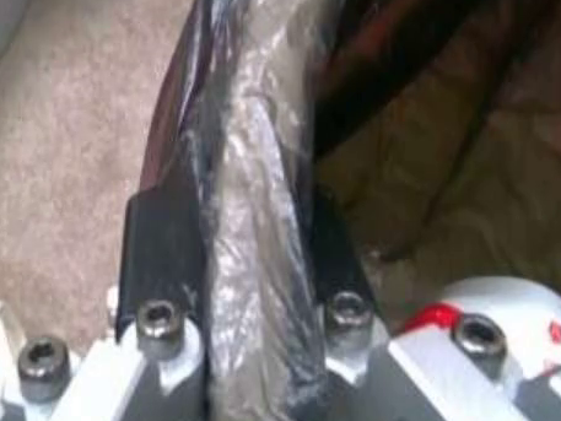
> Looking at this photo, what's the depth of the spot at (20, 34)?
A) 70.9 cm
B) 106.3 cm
A
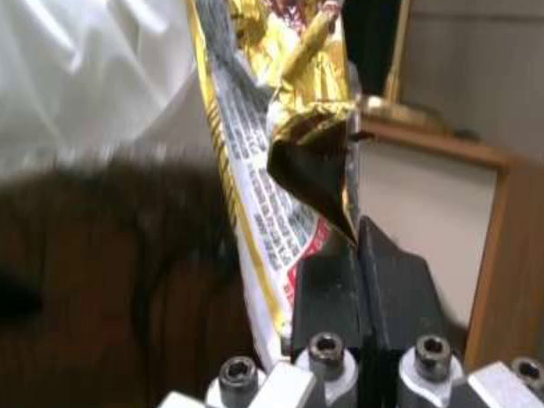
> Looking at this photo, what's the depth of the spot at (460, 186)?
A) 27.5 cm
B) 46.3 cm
B
